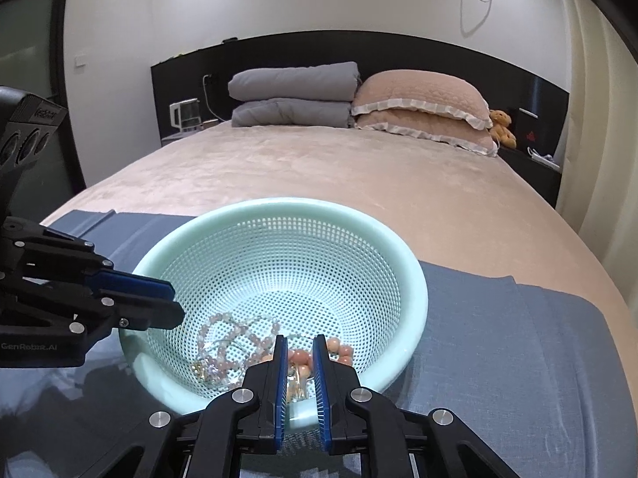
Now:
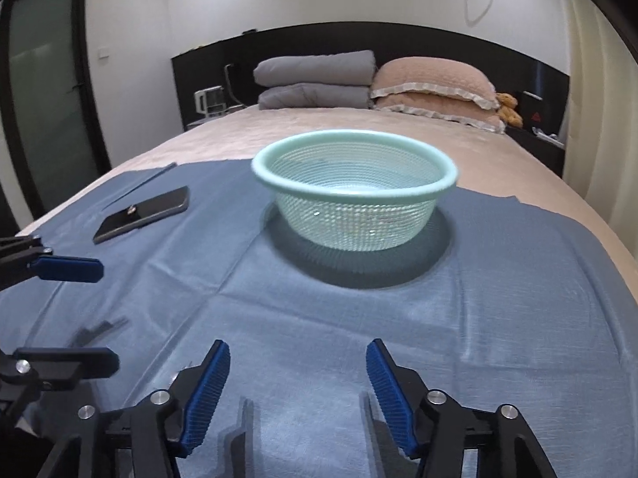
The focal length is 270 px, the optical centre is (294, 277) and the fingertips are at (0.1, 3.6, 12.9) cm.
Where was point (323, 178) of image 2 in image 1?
[256, 264]
